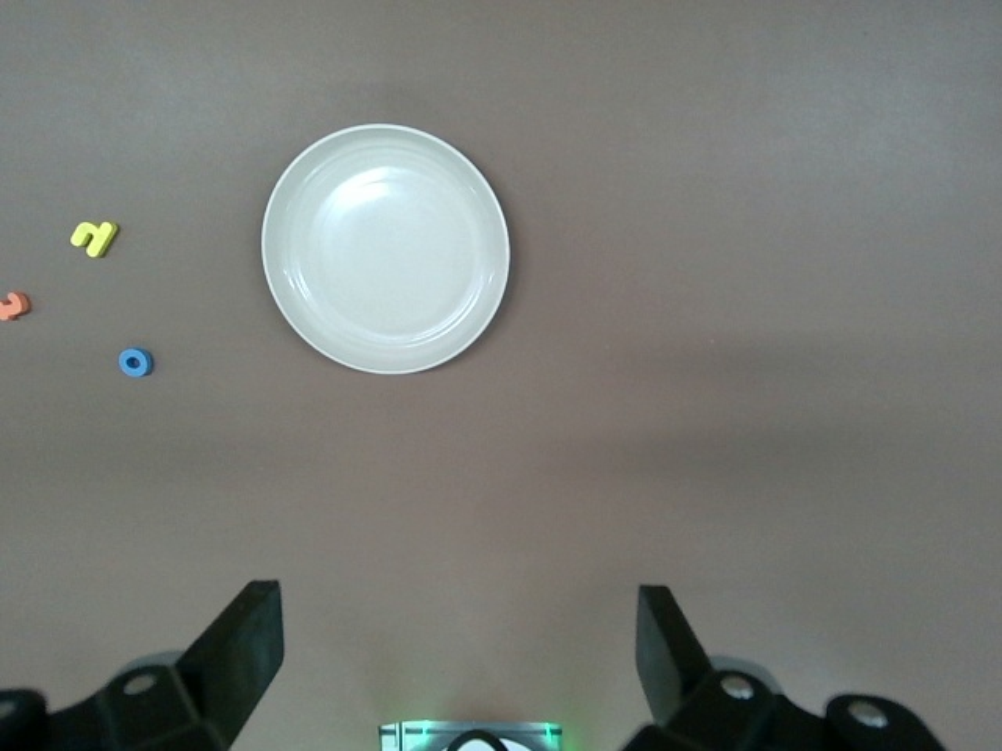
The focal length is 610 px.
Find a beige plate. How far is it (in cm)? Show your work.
Pixel: (385, 247)
Edge pixels: (385, 124), (385, 374)
Apparent size = 374 - 124 = 250 px
True size ≈ 20.1 cm
Depth = focal length * true size / apparent size = 610 * 20.1 / 250 = 49.0 cm
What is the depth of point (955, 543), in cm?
59.4
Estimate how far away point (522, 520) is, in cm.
58.2
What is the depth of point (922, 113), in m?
0.487
